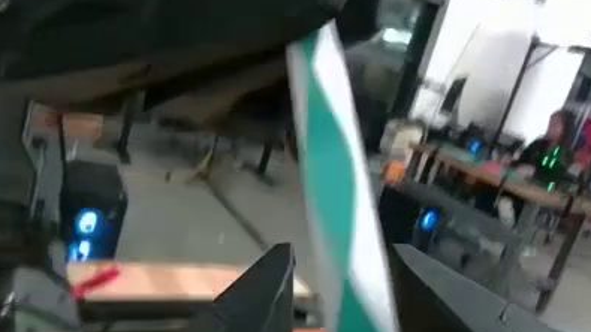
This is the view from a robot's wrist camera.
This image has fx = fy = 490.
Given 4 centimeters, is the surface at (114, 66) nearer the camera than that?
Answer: no
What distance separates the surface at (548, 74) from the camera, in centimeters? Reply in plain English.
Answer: Relative to the camera, the surface at (548, 74) sits at a depth of 379.5 centimeters.
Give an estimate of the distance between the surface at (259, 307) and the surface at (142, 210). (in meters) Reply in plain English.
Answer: A string stretched from the surface at (259, 307) to the surface at (142, 210) would measure 3.162 meters.
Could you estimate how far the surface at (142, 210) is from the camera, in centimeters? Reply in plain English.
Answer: The distance between the lens and the surface at (142, 210) is 307.6 centimeters.
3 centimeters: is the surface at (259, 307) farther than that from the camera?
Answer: yes
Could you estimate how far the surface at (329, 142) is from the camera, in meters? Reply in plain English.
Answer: Along the camera's viewing axis, the surface at (329, 142) is 0.085 meters out.
